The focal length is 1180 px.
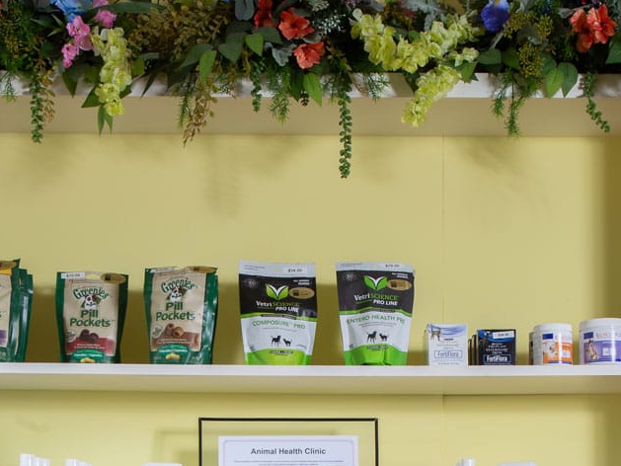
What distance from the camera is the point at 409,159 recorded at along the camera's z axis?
256cm

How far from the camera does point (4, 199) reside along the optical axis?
2.50m

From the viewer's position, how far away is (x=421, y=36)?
7.20ft

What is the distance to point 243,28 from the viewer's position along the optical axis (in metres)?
2.20

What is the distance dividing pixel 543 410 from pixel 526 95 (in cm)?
69

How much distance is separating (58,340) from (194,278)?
321mm

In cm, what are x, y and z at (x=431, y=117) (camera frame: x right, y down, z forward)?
(25, -24, 244)

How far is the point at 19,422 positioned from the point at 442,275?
0.95 metres

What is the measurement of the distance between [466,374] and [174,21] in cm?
86

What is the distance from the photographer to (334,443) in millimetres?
2367

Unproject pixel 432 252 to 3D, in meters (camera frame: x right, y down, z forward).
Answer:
(0.26, 0.04, 2.54)

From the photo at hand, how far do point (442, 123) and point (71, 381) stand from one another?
926 mm

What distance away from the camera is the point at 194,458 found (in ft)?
8.03

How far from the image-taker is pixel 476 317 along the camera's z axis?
8.28ft

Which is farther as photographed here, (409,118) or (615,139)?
(615,139)

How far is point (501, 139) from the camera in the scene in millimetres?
2581

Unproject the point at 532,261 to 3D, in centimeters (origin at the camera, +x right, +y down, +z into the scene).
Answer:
(48, 6, 254)

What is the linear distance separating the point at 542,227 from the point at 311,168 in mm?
514

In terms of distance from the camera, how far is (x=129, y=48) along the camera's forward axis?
221 cm
